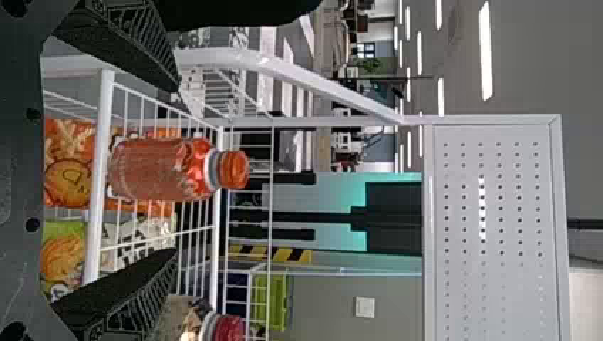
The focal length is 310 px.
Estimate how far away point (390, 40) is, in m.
9.265
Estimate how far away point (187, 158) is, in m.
0.285
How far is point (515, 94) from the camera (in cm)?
319.6
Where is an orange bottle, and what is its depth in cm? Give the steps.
Pixel: (162, 169)
Opposite edges: (108, 170), (248, 170)
Size in pixels = 248 − 108 = 140 px
Real size ≈ 13.2 cm
Depth = focal length × real size / size in pixels = 310 × 13.2 / 140 = 29.2 cm
